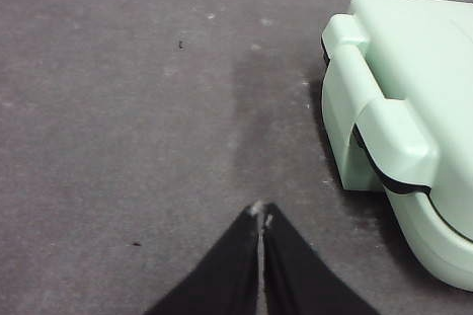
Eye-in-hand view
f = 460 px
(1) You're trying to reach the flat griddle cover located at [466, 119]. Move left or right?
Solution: right
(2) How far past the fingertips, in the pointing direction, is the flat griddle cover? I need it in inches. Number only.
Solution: 4.5
